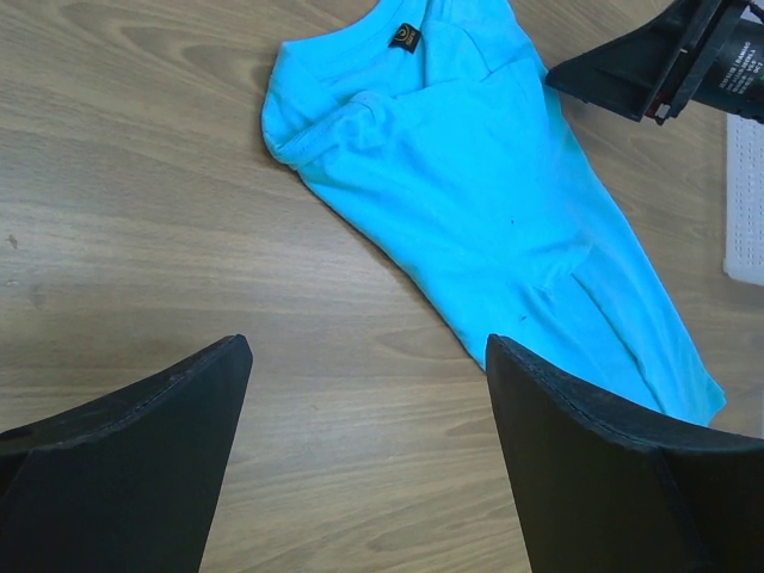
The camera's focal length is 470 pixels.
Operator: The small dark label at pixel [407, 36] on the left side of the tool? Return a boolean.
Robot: False
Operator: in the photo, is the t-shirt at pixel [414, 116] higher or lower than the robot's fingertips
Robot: Higher
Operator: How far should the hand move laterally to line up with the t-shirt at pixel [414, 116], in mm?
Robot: right 26
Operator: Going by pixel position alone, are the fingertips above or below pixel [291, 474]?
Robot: Above
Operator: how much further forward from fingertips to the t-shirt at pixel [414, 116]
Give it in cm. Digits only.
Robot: 20.4
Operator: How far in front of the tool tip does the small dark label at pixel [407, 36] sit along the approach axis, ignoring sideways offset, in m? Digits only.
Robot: 0.237
